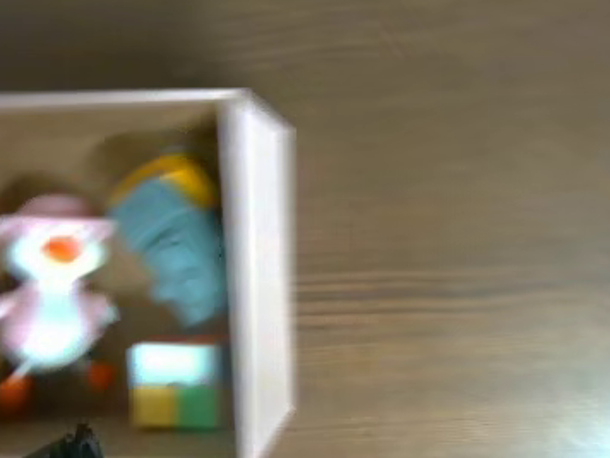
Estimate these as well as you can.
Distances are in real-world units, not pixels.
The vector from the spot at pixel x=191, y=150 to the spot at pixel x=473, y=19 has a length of 20 cm.
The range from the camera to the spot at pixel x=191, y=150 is 37 cm.
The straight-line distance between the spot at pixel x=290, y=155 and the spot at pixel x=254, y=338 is 14 cm.
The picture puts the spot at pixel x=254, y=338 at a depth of 28 cm.
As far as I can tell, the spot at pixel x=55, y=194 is 40 cm from the camera.
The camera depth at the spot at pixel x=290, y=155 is 37 cm.
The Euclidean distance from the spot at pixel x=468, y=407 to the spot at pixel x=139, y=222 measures 23 cm.
